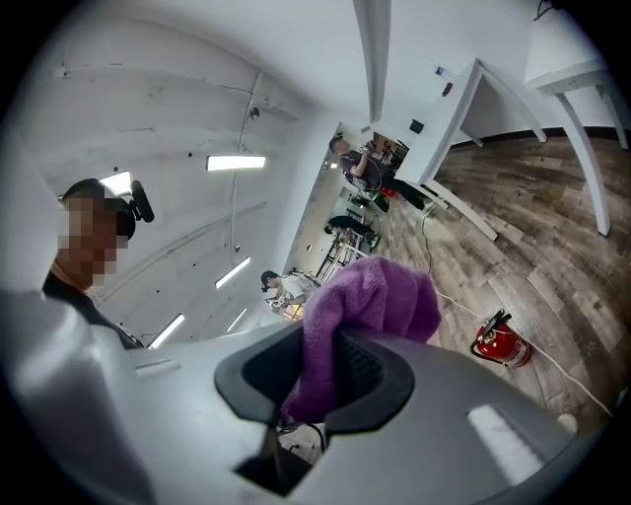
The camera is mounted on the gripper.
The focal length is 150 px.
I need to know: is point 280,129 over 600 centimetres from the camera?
No
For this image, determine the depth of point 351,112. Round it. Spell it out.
Two hundred thirteen centimetres
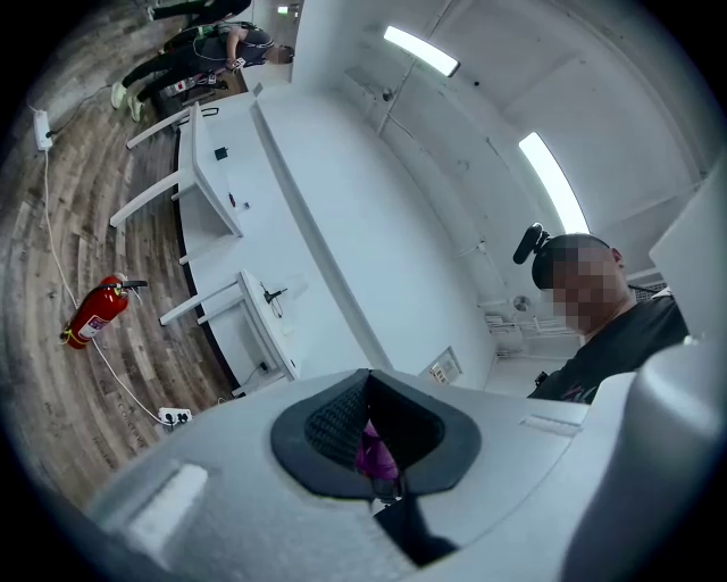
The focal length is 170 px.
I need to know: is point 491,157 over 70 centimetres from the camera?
Yes
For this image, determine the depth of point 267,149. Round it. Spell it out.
One hundred sixty-seven centimetres
